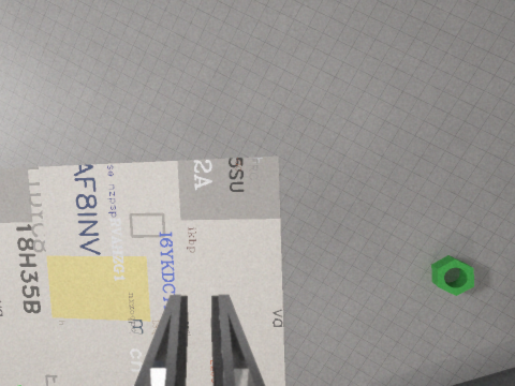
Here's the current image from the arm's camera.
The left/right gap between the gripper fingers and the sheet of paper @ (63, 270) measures 0.084 m to the left.
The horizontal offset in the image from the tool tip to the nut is 0.128 m to the right.
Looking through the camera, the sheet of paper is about 0.249 m away.
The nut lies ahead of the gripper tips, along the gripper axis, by 0.070 m.
